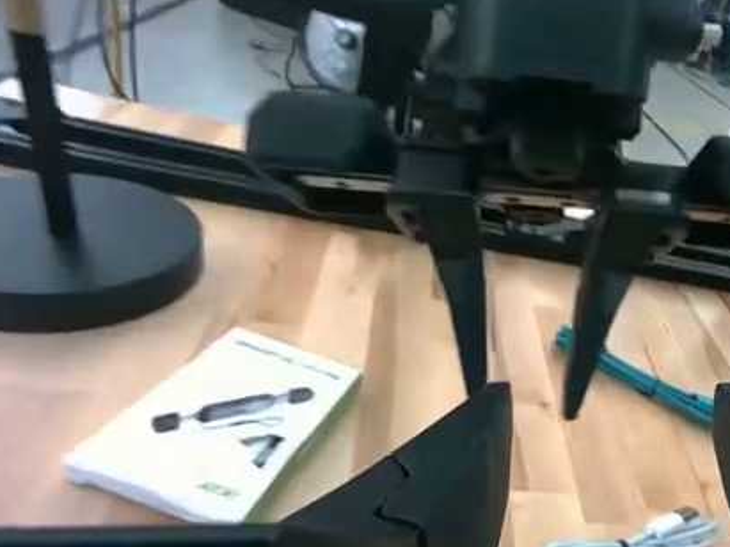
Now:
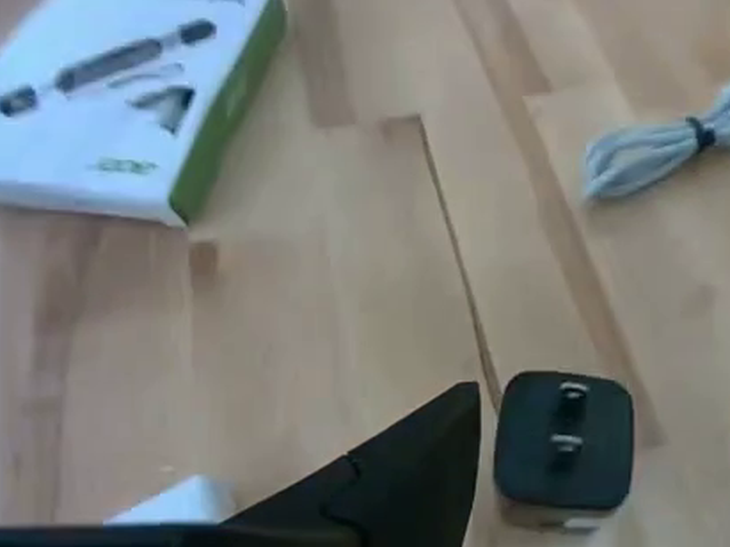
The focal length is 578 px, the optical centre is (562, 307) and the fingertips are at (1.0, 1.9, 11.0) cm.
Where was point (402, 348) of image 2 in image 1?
out of view
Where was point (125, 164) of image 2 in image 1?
[221, 489]
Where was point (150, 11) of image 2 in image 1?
[274, 373]
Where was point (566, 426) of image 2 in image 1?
out of view
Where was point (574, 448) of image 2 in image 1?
out of view
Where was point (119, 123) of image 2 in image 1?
[227, 454]
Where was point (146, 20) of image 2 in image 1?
[269, 379]
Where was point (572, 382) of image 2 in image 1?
out of view
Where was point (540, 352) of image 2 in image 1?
out of view
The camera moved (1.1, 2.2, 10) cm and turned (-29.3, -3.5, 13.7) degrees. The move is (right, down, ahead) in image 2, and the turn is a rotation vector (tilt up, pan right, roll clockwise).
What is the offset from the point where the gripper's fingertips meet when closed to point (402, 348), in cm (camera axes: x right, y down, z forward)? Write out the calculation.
In image 1: out of view, so can't triangulate
Depth by eye ≈ 18.2 cm
Right of the camera = (x - centre x) * depth / focal length = (402 - 562) * 18.2 / 578 = -5.0 cm
Down from the camera = (y - centre y) * depth / focal length = (348 - 307) * 18.2 / 578 = 1.3 cm
Offset = (right, down, depth) - fingertips = (-5.0, 1.3, 18.2) - (1.0, 1.9, 11.0) = (-6.0, -0.6, 7.2) cm
Between the fingers? no
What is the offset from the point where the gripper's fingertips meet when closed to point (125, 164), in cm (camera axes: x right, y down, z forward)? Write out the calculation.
In image 1: (221, 489)
Lens distortion: small
Without the rotation = (221, 489) rotated by (29.3, 3.5, -13.7) degrees = (298, 254)
Shift in x = 298 - 125 = 173 px
Pixels from centre = 298 - 562 = -264 px
Depth = (focal length * move right - pixels from centre * move ahead) / shift = (578 * 1.1 - (-264) * 10) / 173 = (635.8 - (-2640)) / 173 = 3275.8 / 173 = 18.9 cm
Right of the camera ≈ -14.5 cm
Down from the camera ≈ -4.8 cm
Offset = (right, down, depth) - fingertips = (-14.5, -4.8, 18.9) - (1.0, 1.9, 11.0) = (-15.5, -6.7, 7.9) cm
Between the fingers? no
